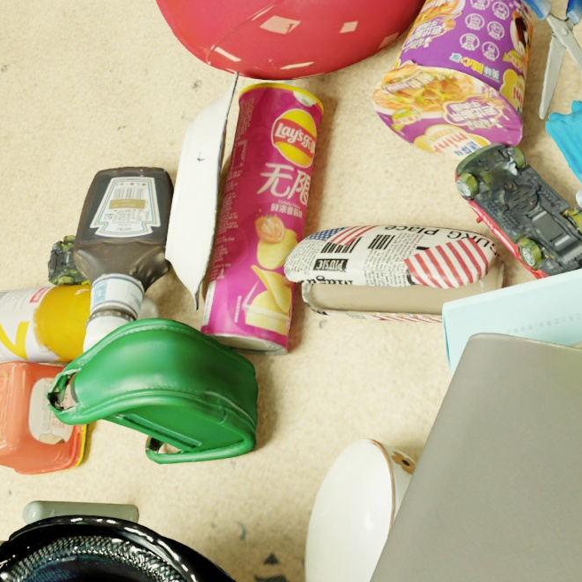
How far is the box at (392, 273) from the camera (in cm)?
58.7
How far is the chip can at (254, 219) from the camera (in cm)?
65.4
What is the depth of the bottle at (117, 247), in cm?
67.3
